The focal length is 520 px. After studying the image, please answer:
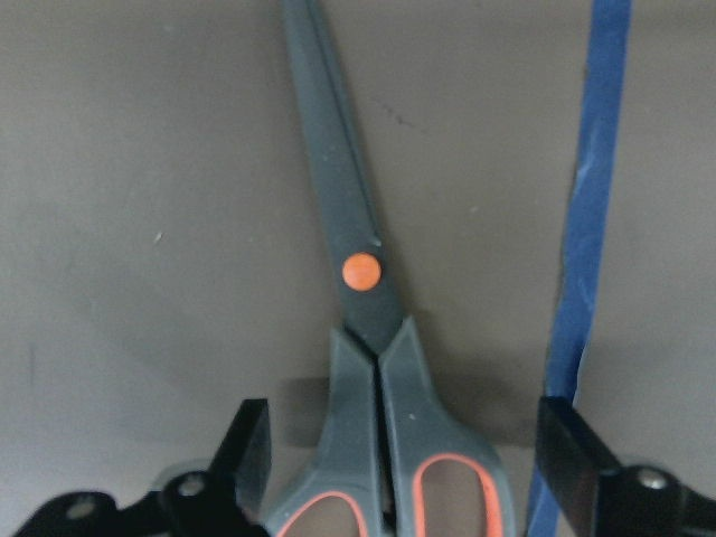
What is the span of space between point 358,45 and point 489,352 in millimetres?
91

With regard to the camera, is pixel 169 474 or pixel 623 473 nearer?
pixel 623 473

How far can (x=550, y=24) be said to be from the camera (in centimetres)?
13.3

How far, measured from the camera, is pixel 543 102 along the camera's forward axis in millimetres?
136

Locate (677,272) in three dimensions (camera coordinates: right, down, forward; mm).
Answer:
(87, 1, 142)

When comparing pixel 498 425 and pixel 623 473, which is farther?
pixel 498 425

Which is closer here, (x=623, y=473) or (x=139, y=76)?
(x=623, y=473)

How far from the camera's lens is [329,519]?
156mm

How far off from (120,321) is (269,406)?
1.93 inches

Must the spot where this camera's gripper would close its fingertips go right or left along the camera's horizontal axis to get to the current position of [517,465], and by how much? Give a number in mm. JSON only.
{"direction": "right", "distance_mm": 34}

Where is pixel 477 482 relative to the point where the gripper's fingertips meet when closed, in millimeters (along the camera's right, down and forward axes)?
(22, 5, -8)

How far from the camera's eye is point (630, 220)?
140mm

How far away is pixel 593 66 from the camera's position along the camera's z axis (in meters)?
0.134

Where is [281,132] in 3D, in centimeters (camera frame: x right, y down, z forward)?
(-2.2, -3.6, 13.9)

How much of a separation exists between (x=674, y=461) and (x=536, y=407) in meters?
0.044

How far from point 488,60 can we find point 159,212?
0.319ft

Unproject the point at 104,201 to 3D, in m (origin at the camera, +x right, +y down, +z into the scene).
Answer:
(-0.071, -0.018, 0.143)

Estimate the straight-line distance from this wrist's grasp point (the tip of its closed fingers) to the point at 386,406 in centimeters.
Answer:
2.8

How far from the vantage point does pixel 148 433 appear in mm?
153

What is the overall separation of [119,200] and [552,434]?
0.134 m

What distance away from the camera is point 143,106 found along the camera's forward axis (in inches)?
5.45

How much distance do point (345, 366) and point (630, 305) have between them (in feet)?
0.266

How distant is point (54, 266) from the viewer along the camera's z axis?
0.146 m

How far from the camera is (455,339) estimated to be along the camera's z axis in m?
0.146
